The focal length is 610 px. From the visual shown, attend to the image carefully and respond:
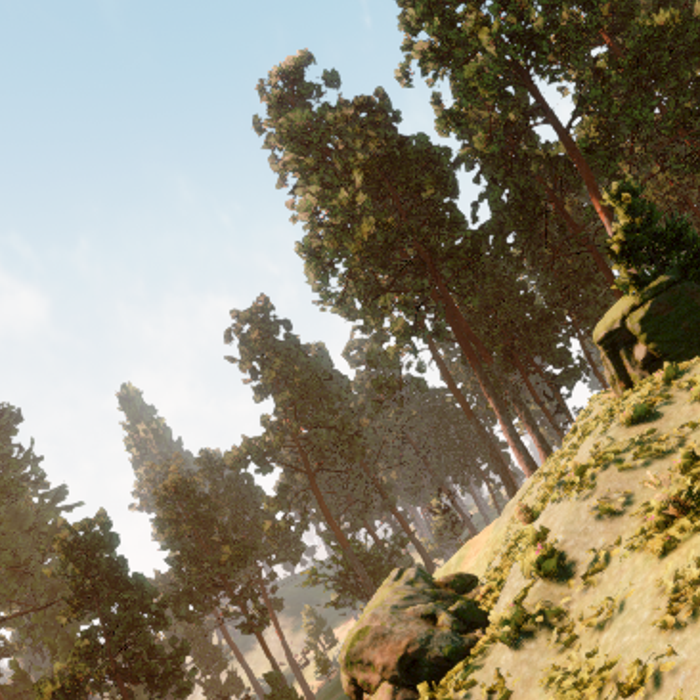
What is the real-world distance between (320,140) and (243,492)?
37.6 metres

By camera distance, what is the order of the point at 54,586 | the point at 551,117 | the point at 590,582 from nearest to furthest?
the point at 590,582, the point at 551,117, the point at 54,586

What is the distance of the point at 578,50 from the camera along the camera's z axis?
36.0m

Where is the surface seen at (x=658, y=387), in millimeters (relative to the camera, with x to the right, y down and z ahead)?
(6923, 838, 12866)

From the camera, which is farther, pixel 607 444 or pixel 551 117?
pixel 551 117

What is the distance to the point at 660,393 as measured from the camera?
1264cm

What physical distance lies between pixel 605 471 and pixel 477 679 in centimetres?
457

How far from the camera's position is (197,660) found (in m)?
69.6

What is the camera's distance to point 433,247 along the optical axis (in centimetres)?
4564

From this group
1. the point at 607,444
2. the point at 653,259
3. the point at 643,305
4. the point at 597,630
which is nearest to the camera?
the point at 597,630

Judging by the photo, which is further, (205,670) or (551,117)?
(205,670)

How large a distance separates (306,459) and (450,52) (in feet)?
128

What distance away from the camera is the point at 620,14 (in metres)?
40.3

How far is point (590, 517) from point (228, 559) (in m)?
43.9

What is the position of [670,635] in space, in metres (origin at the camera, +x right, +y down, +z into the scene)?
(3.76, 3.35, 6.42)

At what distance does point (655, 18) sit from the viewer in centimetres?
3494

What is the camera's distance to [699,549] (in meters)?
7.26

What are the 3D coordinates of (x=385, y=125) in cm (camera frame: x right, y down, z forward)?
(306, -1662, 4836)

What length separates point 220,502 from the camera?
68.1 m

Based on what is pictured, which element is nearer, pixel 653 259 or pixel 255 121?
pixel 653 259

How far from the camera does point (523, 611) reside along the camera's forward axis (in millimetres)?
9466

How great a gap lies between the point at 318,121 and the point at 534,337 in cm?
2632

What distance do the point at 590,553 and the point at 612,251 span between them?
11.6m
